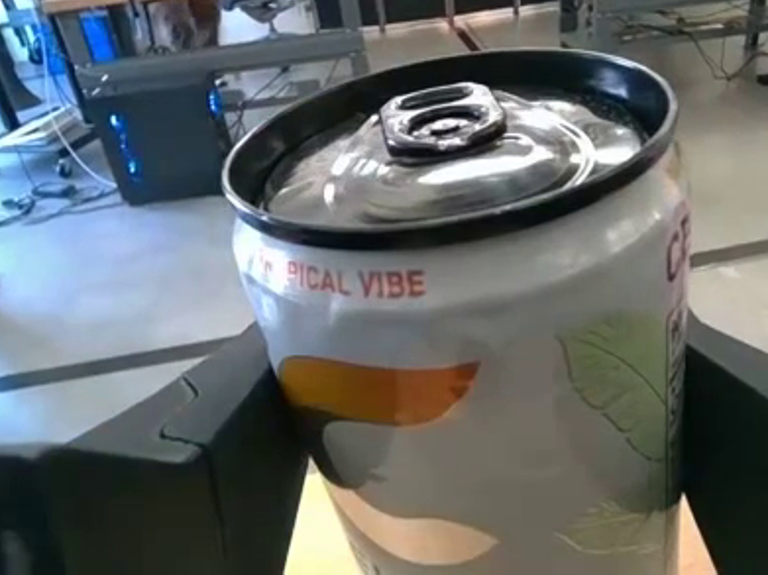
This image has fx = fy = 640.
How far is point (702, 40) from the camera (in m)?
3.427
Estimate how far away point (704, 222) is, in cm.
225.5
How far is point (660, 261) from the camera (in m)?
0.070
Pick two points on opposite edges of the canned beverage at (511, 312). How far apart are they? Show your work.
Physical span ≈ 5.2 cm
Edge pixels: (254, 312), (686, 312)
Apparent span = 686 - 254 = 432 px
